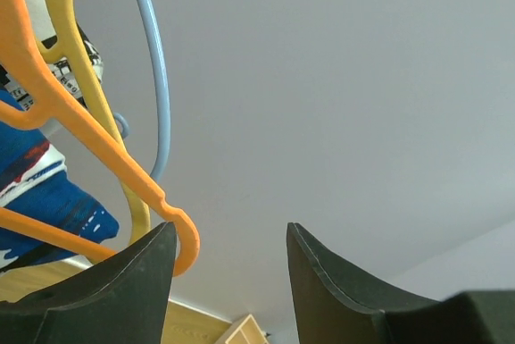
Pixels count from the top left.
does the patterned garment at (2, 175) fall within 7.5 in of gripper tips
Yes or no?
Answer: Yes
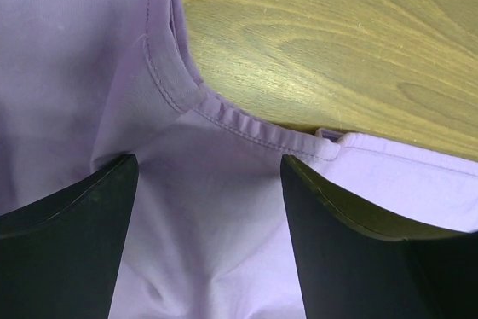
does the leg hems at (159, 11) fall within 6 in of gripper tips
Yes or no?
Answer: Yes
